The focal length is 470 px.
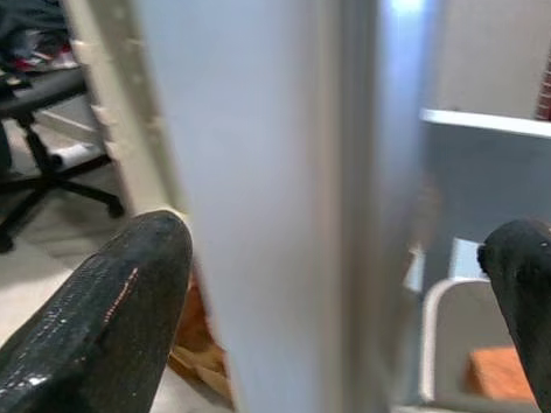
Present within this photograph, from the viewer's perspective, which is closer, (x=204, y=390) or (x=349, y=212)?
(x=349, y=212)

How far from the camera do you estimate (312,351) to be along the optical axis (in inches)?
12.95

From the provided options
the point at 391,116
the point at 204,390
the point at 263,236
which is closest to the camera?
the point at 391,116

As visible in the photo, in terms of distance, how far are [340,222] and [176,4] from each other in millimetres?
127

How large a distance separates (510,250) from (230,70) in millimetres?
154

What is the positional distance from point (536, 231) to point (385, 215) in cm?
13.8

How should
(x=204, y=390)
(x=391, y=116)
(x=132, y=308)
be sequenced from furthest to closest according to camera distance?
1. (x=204, y=390)
2. (x=391, y=116)
3. (x=132, y=308)

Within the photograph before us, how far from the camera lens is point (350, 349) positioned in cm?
30.1

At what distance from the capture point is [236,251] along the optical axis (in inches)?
10.85

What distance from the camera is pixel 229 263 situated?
28.0 centimetres

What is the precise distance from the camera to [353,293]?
0.268m

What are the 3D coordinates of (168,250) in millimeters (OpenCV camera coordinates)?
(-20, 8, 89)

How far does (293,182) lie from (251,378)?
17.7 cm

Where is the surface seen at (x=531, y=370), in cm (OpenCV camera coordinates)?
(4.6, 3.0, 8.1)

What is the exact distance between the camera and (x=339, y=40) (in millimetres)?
191

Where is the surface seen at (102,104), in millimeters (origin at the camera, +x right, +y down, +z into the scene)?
(-332, -196, 934)

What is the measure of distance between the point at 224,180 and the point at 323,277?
85mm

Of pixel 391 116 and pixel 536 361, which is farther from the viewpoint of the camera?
pixel 391 116

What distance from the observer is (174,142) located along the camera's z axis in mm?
234

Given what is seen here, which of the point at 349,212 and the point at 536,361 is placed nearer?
the point at 536,361

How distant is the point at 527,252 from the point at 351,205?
15.0cm

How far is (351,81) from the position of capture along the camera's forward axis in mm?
196

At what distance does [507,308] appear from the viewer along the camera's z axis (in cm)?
9.1
